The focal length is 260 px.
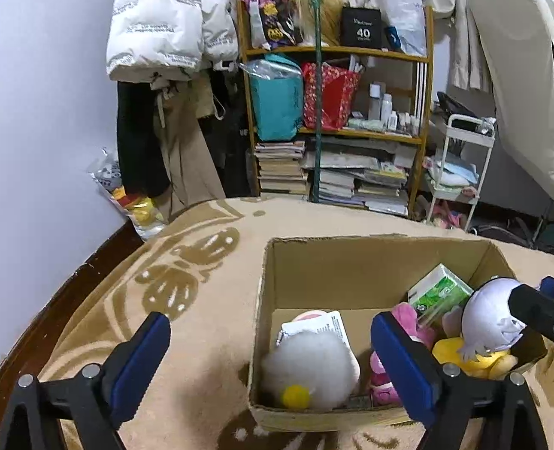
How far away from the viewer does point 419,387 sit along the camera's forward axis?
0.202ft

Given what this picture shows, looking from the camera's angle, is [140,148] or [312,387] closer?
[312,387]

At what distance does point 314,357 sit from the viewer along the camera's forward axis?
142mm

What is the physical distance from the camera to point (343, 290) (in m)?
0.262

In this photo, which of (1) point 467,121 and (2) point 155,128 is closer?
(1) point 467,121

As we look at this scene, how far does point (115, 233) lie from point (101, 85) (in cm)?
67.9

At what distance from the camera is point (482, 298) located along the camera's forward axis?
0.145 metres

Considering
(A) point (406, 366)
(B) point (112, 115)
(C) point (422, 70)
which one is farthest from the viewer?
(B) point (112, 115)

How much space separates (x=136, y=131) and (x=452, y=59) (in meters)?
1.329

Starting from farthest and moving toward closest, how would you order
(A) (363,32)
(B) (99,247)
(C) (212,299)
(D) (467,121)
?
(B) (99,247), (A) (363,32), (D) (467,121), (C) (212,299)

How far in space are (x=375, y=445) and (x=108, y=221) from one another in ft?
3.998

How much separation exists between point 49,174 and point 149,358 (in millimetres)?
1031

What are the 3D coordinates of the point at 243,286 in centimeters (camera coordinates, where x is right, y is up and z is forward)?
(-4.3, -7.9, 33.5)

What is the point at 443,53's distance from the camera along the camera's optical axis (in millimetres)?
821

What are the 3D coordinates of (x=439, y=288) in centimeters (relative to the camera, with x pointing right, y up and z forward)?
(15.8, -6.0, 21.8)

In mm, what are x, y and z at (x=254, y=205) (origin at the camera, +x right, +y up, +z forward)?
(-44, 37, 510)

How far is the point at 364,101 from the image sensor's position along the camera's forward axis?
0.950 meters

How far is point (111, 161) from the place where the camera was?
89.0cm

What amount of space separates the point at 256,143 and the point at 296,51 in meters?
0.405

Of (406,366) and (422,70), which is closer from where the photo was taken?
(406,366)

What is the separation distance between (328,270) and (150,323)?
18.3 centimetres

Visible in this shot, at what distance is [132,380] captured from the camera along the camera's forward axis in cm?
6.4

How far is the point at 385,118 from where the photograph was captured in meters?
0.932
